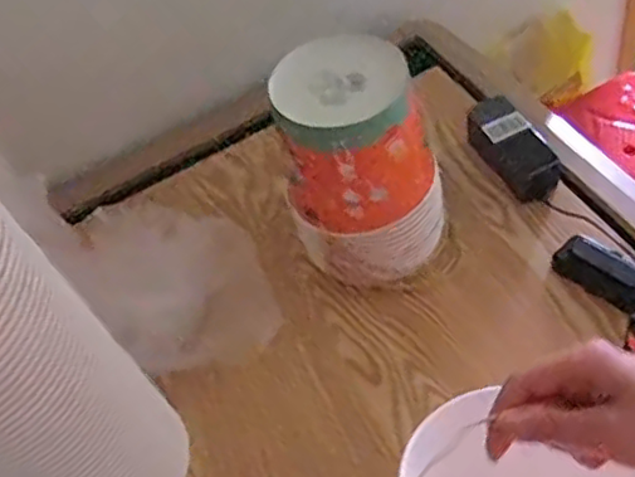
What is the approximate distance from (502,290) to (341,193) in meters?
0.208

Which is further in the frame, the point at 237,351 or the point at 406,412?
the point at 237,351

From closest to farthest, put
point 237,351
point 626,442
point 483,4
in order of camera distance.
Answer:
point 626,442 < point 237,351 < point 483,4

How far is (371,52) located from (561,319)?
1.078ft

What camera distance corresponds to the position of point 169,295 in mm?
815

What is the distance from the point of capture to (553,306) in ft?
2.509

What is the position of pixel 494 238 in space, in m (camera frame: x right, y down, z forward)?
(0.199, 0.000, 0.833)

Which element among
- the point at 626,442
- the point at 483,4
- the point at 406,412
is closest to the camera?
the point at 626,442

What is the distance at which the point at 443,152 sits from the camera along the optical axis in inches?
36.31

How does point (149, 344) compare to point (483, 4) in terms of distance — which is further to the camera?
point (483, 4)

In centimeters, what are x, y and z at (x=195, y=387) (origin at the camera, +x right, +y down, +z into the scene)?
(-12.3, 15.2, 78.4)

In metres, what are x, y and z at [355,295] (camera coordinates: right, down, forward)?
(0.041, 0.062, 0.818)

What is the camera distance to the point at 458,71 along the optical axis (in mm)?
998

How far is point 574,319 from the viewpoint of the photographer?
75.2 centimetres

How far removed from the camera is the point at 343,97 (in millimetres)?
701

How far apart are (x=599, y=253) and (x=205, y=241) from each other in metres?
0.421

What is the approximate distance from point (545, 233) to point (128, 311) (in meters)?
0.449

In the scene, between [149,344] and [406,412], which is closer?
[406,412]

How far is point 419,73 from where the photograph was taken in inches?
39.92

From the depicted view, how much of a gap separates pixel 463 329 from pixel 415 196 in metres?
0.155

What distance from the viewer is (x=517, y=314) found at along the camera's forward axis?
0.771m

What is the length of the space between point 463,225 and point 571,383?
1.655 feet

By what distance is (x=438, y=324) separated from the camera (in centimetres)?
78.7
